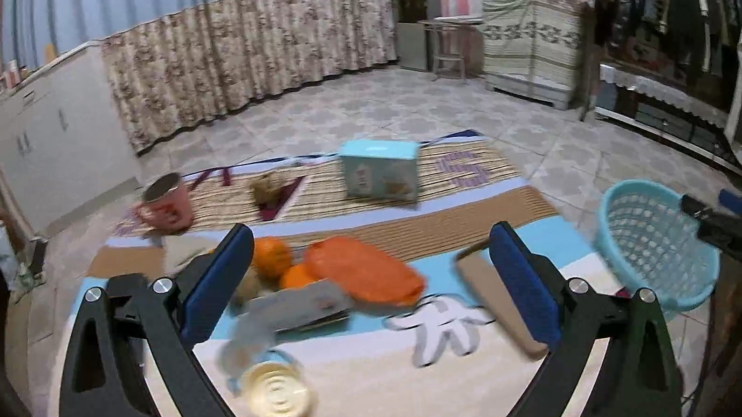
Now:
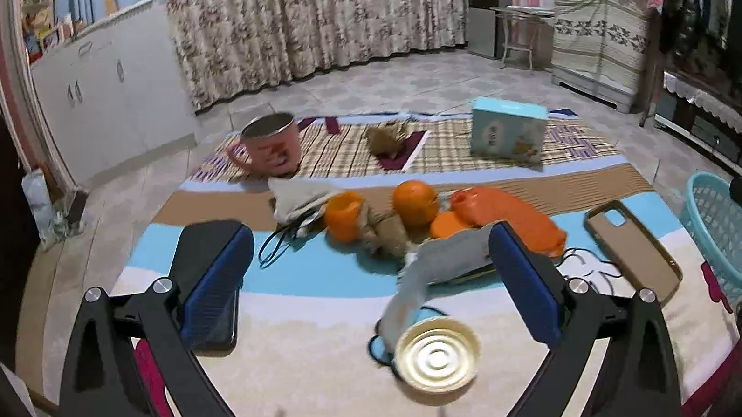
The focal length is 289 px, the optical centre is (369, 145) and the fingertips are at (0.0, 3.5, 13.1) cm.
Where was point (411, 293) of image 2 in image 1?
[252, 340]
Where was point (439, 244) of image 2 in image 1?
[269, 300]
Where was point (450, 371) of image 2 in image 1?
[287, 406]
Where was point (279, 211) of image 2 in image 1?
[168, 266]
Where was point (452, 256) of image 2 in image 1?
[287, 309]
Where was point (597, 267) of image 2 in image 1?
[461, 314]
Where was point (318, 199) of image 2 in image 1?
[196, 255]
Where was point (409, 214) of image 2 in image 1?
[264, 267]
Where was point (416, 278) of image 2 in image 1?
[256, 328]
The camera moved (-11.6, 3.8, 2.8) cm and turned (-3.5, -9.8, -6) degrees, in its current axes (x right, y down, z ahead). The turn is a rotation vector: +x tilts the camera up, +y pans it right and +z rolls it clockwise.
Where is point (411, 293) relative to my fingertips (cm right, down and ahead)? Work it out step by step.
Match in image 1: (252, 340)
Lens distortion: too large to triangulate
Depth by eye ≈ 19.7 cm
Right of the camera ≈ 3.2 cm
Down from the camera ≈ 11.2 cm
From the fingertips = (right, down, depth) - fingertips = (3.2, 11.2, 19.7) - (0.0, 3.5, 13.1) = (3.2, 7.7, 6.6) cm
Would the fingertips close on that exact spot? no
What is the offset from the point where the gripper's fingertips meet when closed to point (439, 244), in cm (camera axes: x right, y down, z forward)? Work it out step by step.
Match in image 1: (269, 300)
Lens distortion: too large to triangulate
Depth by eye ≈ 20.3 cm
Right of the camera ≈ 5.3 cm
Down from the camera ≈ 7.5 cm
From the fingertips = (right, down, depth) - fingertips = (5.3, 7.5, 20.3) - (0.0, 3.5, 13.1) = (5.3, 4.0, 7.2) cm
Would the fingertips close on that exact spot? no
